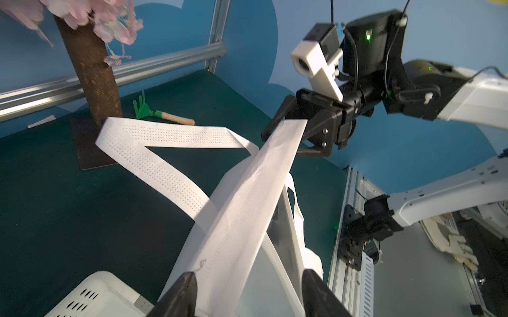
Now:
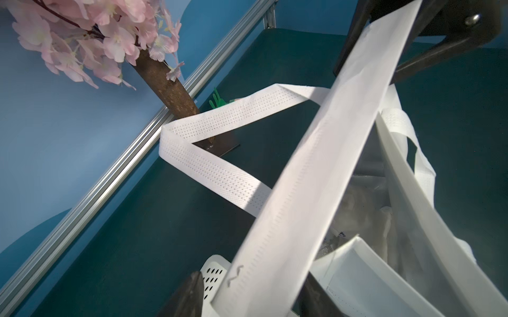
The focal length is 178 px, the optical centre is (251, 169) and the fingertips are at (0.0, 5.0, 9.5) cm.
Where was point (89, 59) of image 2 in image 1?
out of view
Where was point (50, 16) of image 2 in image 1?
out of view
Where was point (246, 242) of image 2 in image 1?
[207, 242]
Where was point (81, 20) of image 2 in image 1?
out of view
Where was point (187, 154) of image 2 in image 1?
[140, 157]
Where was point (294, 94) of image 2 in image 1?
[235, 140]
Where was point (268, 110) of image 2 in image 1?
[214, 144]
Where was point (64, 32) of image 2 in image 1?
out of view
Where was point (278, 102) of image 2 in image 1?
[223, 140]
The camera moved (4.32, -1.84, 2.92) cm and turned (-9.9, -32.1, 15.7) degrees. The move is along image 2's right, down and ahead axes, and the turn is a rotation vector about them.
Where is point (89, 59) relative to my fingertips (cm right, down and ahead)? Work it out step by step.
Match in image 1: out of view, so can't triangulate
Estimated depth ≈ 19.9 cm
Right of the camera ≈ -18.1 cm
Down from the camera ≈ -11.7 cm
Offset = (right, down, depth) - fingertips = (-18.1, -11.7, 19.9) - (0.0, 5.0, 9.5) = (-18.1, -16.7, 10.4) cm
If I closed now, would that point be between the fingertips? no
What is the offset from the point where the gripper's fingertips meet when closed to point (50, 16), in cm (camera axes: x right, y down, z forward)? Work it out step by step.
Match in image 1: out of view, so can't triangulate
Estimated depth ≈ 15.4 cm
Right of the camera ≈ -17.3 cm
Down from the camera ≈ -12.5 cm
Offset = (right, down, depth) - fingertips = (-17.3, -12.5, 15.4) - (0.0, 5.0, 9.5) = (-17.3, -17.5, 5.9) cm
If I closed now, would that point be between the fingertips? no
